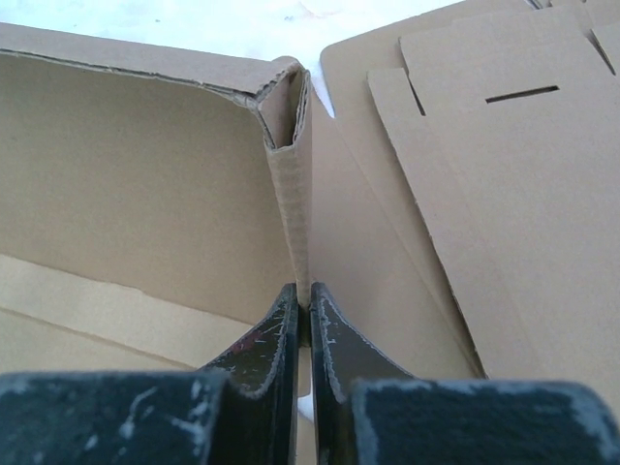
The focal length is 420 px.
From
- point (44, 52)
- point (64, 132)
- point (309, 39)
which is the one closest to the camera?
point (44, 52)

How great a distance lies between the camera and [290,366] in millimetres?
79

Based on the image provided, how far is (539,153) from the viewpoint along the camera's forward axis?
0.243 m

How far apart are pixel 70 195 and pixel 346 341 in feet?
0.466

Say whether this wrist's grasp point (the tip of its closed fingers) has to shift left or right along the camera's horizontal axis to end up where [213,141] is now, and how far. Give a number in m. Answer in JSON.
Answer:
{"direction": "left", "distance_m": 0.030}

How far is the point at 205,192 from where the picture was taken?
0.498 feet

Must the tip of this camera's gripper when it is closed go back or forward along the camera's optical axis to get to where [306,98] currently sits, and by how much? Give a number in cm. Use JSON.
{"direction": "back", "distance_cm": 3.6}

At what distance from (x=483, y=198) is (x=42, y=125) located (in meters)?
0.209

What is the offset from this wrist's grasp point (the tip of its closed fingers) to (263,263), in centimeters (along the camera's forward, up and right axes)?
(2.4, 0.9, -1.8)

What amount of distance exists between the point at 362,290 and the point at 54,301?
0.163m

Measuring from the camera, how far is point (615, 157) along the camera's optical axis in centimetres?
24.0

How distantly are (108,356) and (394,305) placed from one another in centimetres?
14.5

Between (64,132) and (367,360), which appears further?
(64,132)

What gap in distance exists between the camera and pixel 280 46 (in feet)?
1.000

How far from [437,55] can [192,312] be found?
227 mm

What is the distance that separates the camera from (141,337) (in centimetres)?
21.2

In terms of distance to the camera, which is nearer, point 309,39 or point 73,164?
point 73,164

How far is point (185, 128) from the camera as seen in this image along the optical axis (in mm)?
133

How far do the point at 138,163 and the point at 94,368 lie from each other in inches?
4.55

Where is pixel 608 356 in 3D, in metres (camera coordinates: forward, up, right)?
(0.189, -0.058, 0.139)

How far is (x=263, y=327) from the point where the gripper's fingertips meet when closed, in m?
0.048

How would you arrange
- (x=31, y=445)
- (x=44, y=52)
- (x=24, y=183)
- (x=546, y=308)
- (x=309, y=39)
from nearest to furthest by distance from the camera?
(x=31, y=445), (x=44, y=52), (x=24, y=183), (x=546, y=308), (x=309, y=39)

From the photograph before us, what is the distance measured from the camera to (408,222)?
23.2cm

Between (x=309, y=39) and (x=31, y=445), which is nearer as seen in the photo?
(x=31, y=445)

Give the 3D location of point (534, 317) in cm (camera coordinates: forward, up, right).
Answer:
(19.9, -4.1, 10.9)

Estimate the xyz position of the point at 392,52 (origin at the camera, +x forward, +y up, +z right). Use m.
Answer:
(0.291, 0.125, 0.058)

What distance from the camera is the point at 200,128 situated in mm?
131
